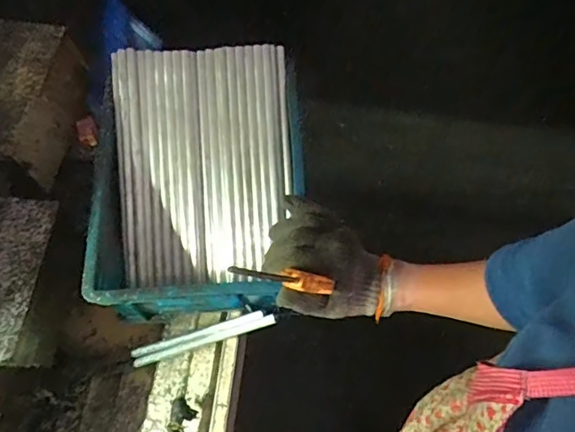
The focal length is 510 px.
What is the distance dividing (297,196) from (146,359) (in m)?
0.33

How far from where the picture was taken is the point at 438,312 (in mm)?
543

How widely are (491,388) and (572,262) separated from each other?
0.11 metres

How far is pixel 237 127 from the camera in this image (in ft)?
2.21

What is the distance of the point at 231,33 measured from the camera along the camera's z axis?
1.39m

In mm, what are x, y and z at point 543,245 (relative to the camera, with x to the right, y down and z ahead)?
(215, 25, 423)

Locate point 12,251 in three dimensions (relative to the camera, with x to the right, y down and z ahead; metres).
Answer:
(-0.323, 0.042, 0.595)

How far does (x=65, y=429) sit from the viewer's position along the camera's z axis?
719 millimetres

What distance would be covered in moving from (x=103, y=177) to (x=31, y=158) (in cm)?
16.0

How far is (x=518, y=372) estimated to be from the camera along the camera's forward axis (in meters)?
0.29

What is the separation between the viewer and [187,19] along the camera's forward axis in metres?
1.38

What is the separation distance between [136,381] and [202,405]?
4.34 inches

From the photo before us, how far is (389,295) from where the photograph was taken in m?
0.56

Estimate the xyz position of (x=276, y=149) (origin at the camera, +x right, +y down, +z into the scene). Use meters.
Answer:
(-0.014, -0.088, 0.665)

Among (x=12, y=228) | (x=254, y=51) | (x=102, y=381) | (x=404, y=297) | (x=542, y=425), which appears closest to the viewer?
(x=542, y=425)

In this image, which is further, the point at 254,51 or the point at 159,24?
the point at 159,24

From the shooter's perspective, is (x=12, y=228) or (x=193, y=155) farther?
(x=193, y=155)

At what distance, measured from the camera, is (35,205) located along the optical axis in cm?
61.5

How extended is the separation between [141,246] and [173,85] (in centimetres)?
21.7

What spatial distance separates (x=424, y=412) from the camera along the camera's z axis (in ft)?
1.76

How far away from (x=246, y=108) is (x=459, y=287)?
0.35m

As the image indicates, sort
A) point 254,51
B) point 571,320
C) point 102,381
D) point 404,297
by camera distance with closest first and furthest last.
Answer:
point 571,320
point 404,297
point 254,51
point 102,381
